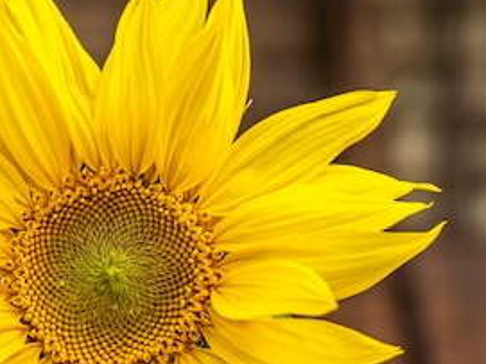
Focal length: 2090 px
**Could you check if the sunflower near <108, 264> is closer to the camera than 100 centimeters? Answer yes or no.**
Yes.

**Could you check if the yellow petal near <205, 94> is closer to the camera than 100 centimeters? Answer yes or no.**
Yes.

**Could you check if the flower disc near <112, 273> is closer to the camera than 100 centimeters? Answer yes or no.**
Yes.

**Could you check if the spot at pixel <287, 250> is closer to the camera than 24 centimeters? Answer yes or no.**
No.

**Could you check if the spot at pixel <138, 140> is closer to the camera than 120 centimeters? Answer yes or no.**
Yes.

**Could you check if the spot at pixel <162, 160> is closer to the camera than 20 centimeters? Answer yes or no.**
No.

